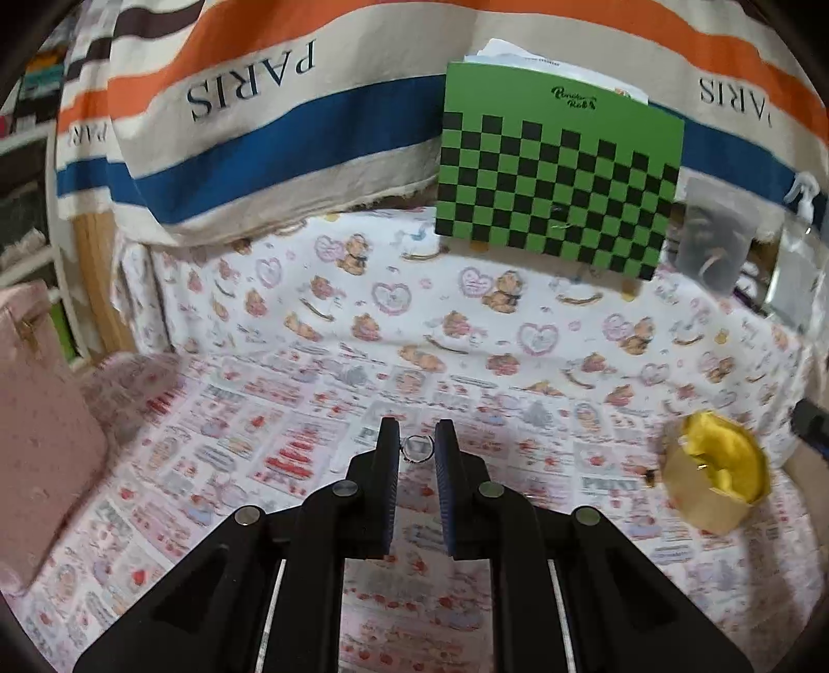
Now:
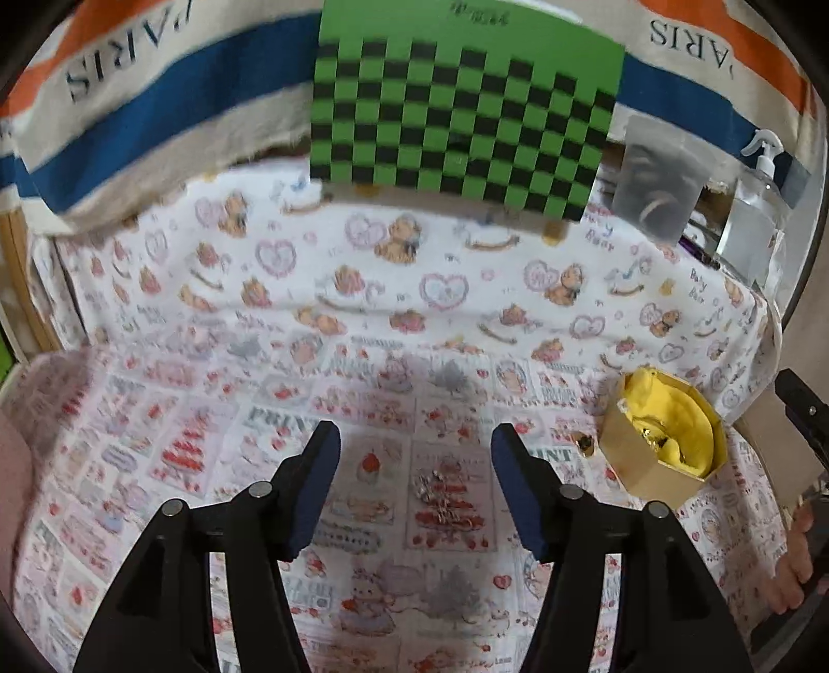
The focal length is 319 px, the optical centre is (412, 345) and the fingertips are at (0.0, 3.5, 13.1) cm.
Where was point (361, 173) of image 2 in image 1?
[479, 232]
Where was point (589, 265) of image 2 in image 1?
[657, 318]
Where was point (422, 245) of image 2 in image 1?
[522, 297]
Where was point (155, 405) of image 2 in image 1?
[258, 416]
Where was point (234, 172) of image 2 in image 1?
[355, 216]
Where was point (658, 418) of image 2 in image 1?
[712, 455]
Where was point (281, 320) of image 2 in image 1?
[384, 354]
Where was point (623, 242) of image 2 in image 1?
[686, 297]
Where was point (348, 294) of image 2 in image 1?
[454, 336]
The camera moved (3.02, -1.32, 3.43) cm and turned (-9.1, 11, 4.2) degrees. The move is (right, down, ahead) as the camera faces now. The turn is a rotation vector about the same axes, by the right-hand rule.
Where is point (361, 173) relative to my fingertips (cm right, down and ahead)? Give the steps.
Same point in image 1: (479, 232)
Lens distortion: too large to triangulate
Depth by eye ~ 16.5 cm
Right of the camera ~ -3.0 cm
Down from the camera ~ -10.1 cm
From the fingertips = (right, down, depth) - fingertips = (-3.0, -10.1, 16.5) - (0.0, 3.5, 13.1) = (-3.0, -13.6, 3.4) cm
Between the fingers? no
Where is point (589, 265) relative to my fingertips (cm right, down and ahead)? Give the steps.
Same point in image 1: (657, 318)
Lens distortion: too large to triangulate
Depth by eye ~ 21.3 cm
Right of the camera ~ 13.6 cm
Down from the camera ~ -6.2 cm
From the fingertips = (right, down, depth) - fingertips = (13.6, -6.2, 21.3) - (0.0, 3.5, 13.1) = (13.6, -9.7, 8.2) cm
Between the fingers? no
